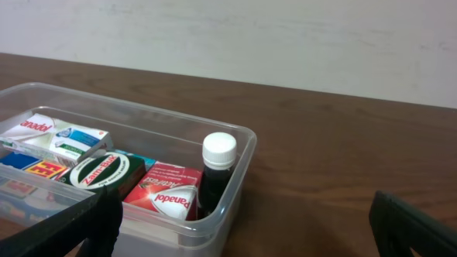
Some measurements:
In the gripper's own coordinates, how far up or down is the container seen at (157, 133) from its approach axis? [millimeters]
75mm down
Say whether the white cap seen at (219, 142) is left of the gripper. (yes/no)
yes
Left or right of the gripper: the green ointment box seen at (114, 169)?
left
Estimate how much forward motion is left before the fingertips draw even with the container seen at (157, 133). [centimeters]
20.1cm
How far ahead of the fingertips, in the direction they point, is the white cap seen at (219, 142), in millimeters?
115mm
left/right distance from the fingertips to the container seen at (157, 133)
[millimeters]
110mm to the left
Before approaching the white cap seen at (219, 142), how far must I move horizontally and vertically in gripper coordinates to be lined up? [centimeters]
2.3cm to the left, 3.7cm down
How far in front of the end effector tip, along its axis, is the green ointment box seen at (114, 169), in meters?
0.141m
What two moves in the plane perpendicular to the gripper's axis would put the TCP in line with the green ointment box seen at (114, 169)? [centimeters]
13.8cm to the left, 8.7cm down
